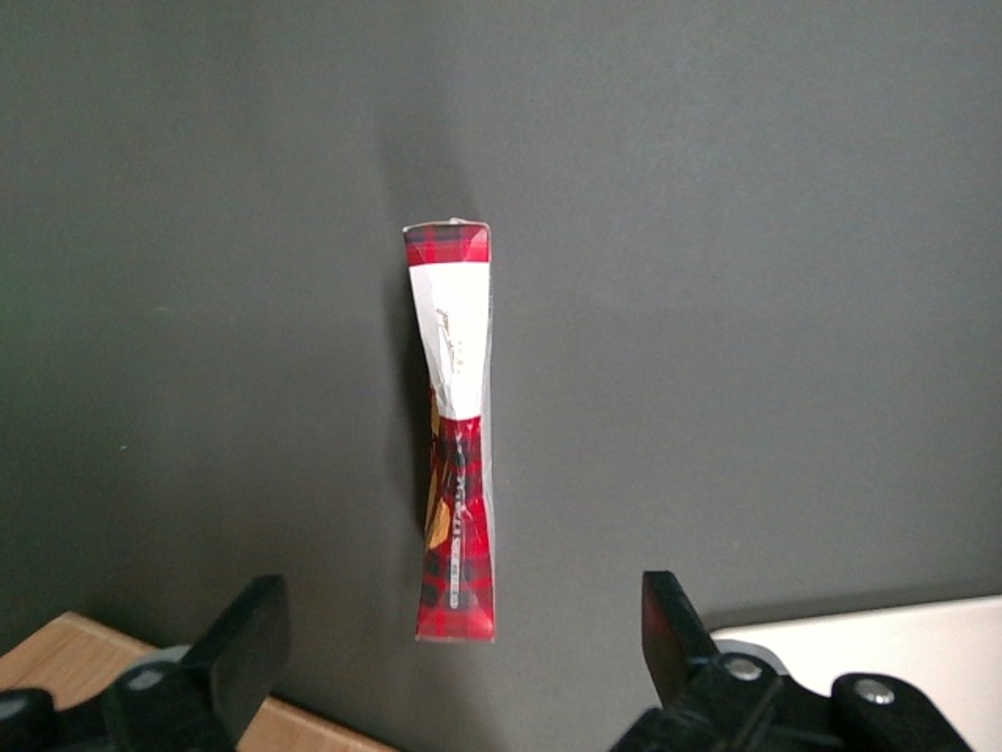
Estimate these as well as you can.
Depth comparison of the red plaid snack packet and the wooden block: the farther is the wooden block.
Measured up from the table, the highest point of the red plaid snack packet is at 11.2 cm.
